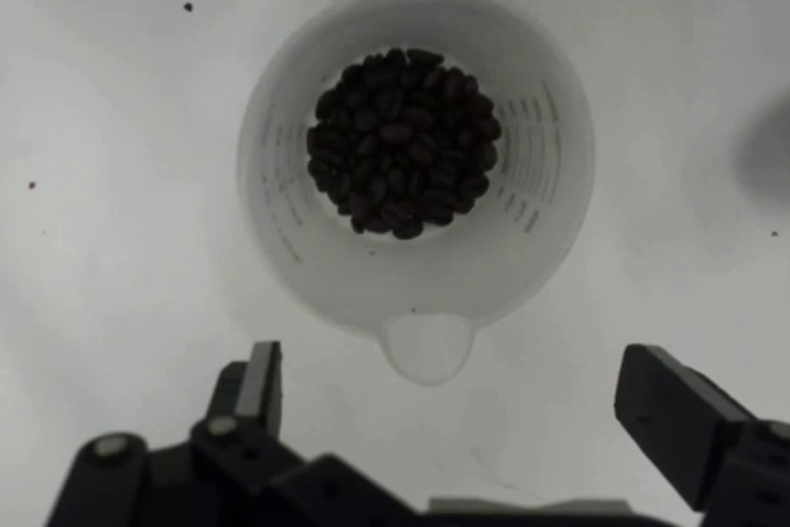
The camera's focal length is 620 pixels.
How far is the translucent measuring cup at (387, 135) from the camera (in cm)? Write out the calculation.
Actual span ~ 12.8 cm
Opposite edges: (280, 48), (554, 271)
Span in the image = sqrt((554 - 280)**2 + (271 - 48)**2) = 353 px
Distance = focal length * actual span / span in the image = 620 * 12.8 / 353 = 22.5 cm
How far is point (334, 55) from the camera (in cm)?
21.7
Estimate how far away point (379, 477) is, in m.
0.263
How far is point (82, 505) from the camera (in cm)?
9.5
